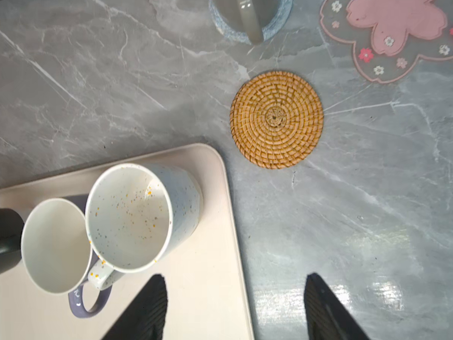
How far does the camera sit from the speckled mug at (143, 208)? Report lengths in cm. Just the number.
31.5
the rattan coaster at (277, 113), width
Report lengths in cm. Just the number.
10.7
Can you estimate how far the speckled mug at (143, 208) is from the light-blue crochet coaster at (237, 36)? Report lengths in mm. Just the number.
229
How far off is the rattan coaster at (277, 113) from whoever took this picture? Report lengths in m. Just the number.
0.297
